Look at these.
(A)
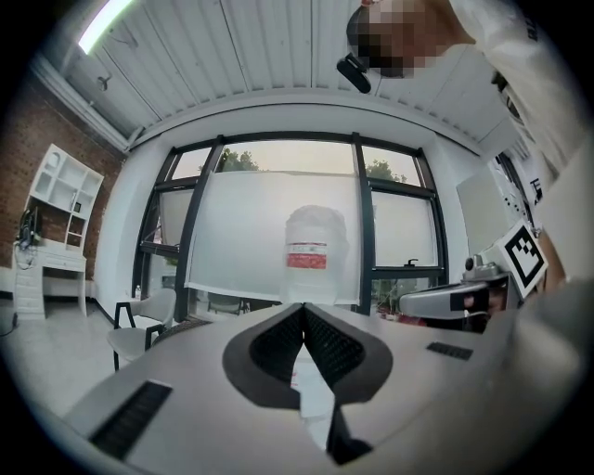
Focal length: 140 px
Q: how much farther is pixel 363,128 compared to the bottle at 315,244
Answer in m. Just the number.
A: 0.76
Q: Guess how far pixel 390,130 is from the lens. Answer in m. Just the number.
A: 1.23
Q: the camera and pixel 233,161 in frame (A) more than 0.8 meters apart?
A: yes
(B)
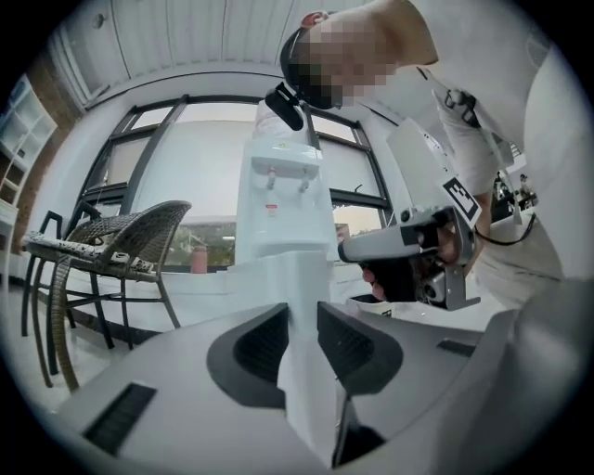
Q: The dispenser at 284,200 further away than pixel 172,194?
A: no
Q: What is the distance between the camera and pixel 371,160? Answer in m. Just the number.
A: 1.60
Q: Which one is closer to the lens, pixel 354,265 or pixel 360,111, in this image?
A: pixel 354,265
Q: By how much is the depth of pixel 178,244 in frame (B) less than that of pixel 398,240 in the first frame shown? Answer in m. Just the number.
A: 0.22
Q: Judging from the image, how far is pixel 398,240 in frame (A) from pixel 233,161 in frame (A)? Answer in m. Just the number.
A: 1.96
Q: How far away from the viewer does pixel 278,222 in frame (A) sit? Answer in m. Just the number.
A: 1.23
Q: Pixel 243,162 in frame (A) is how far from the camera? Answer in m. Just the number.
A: 1.44
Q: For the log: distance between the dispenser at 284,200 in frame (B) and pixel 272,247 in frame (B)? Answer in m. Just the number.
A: 0.17
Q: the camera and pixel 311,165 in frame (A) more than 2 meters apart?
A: no
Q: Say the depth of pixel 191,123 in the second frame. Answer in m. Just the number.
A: 1.07
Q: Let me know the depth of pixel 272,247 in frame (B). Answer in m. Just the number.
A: 0.34
